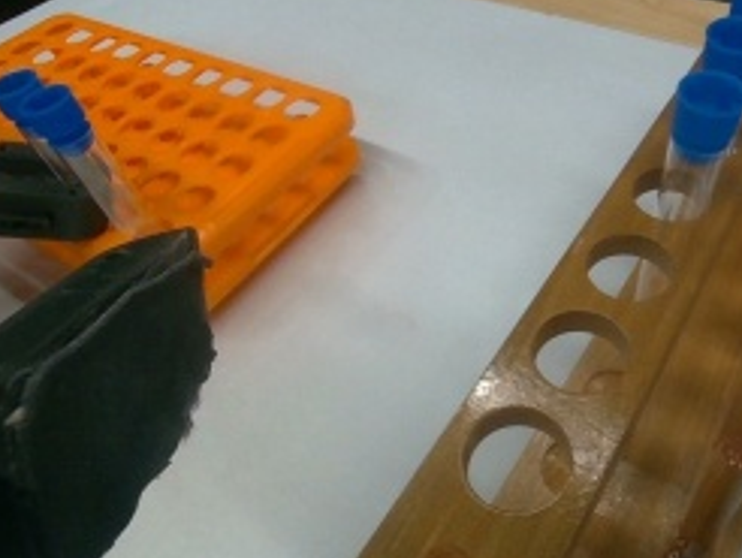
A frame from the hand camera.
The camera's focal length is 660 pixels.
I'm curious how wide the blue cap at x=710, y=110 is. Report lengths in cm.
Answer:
1.5 centimetres.
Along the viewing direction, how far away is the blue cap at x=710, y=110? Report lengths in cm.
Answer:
15.8 centimetres.
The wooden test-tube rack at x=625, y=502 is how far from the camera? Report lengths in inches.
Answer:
7.7 inches.
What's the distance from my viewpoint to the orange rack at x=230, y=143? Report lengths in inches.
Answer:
11.5 inches.
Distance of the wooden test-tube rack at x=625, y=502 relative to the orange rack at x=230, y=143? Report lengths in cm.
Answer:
21.5 centimetres.
